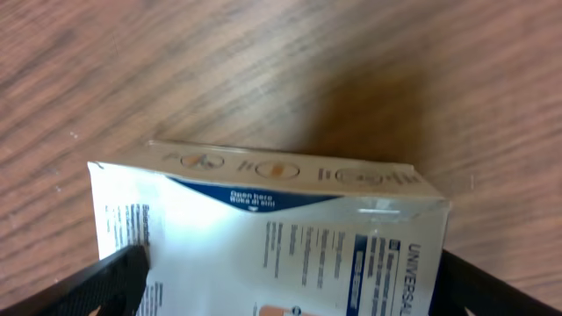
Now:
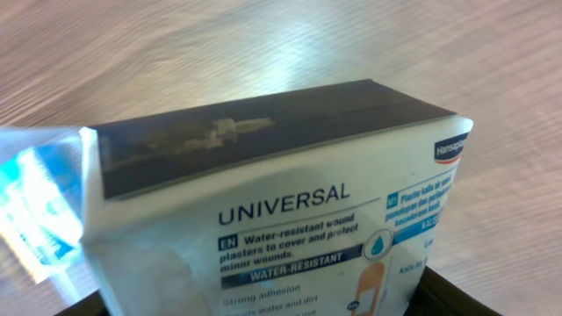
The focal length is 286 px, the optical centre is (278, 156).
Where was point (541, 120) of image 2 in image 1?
[475, 120]
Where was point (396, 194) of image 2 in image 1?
moved
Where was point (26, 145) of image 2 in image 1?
out of view
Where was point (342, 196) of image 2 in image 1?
moved
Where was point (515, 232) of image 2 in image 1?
out of view
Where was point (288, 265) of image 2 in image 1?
moved
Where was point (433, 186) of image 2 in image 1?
moved
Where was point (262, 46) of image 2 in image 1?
out of view
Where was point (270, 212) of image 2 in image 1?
moved
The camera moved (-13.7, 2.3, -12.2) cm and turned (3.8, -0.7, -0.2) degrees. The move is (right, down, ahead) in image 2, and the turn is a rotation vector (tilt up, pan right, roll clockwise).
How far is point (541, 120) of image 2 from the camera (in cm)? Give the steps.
Same point in image 1: (475, 120)
Lens distortion: small
Without the rotation = (475, 120) rotated by (-3.8, 0.7, 0.2) degrees = (479, 140)
Shift in x = 479 - 541 = -62 px
Pixels from centre = 479 - 278 = 201 px
Depth = (focal length * move right - pixels from centre * move ahead) / shift = (286 * (-13.7) - 201 * (-12.2)) / (-62) = (-3918.2 - (-2452.2)) / (-62) = -1466 / (-62) = 23.6 cm
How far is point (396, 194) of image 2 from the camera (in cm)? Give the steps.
Same point in image 1: it moved, so can't triangulate
Estimated depth ≈ 5.5 cm
